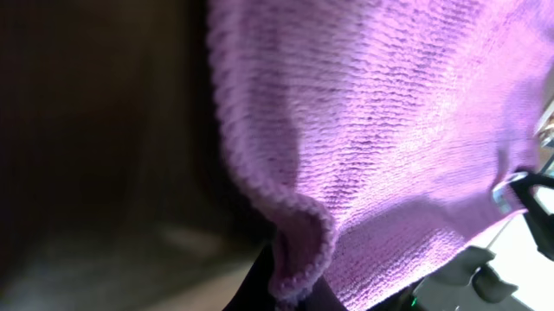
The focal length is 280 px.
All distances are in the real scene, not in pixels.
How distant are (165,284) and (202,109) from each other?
0.055 meters

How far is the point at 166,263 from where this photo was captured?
0.265ft

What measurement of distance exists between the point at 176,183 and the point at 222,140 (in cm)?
1.6

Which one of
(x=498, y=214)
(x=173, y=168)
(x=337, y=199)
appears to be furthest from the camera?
(x=498, y=214)

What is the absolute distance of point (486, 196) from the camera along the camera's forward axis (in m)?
0.225

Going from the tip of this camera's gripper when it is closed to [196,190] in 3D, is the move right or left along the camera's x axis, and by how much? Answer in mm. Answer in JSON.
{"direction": "left", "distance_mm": 22}

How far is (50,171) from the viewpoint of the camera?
5.5 centimetres

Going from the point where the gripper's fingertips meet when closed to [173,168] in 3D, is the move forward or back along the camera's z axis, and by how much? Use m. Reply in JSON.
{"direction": "back", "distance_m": 0.024}

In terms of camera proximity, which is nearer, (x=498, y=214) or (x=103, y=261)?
(x=103, y=261)

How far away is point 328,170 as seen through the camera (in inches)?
4.17

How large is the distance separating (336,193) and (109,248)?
8.0 centimetres

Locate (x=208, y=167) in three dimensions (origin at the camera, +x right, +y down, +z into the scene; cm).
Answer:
(-1.9, 0.3, 7.6)

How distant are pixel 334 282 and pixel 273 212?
67 mm

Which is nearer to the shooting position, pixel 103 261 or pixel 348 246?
pixel 103 261

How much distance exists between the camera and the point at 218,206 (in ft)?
0.272

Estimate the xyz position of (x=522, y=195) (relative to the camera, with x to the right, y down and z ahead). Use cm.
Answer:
(20.1, 3.3, 23.1)

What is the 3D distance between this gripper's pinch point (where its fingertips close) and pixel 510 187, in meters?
0.239

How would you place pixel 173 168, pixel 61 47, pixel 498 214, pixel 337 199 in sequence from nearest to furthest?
pixel 61 47 < pixel 173 168 < pixel 337 199 < pixel 498 214

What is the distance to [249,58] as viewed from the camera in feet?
0.243

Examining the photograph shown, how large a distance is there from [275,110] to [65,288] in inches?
2.75

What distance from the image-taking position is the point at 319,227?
0.079 meters

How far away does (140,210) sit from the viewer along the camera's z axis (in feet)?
0.231

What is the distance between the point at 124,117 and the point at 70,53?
0.015 metres

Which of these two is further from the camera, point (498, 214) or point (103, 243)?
point (498, 214)

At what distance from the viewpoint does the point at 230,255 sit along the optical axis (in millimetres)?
94

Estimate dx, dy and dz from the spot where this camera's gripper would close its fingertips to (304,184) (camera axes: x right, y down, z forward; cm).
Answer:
(1.0, -2.4, 0.2)

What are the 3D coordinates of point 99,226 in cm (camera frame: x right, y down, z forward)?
(-4.3, 1.7, 6.6)
